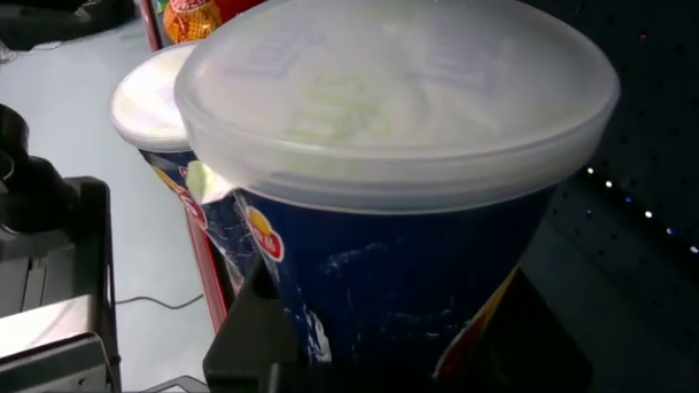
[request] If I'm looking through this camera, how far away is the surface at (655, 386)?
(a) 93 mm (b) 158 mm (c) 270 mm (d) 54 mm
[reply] (c)
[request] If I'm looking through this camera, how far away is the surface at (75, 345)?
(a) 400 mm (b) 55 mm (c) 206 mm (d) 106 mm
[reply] (a)
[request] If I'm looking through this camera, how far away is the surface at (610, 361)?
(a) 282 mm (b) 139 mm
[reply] (a)
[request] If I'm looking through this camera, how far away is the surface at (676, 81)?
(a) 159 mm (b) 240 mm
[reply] (b)
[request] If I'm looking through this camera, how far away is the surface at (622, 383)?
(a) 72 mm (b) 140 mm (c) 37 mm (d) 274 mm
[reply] (d)
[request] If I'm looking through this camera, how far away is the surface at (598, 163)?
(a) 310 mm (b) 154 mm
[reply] (a)
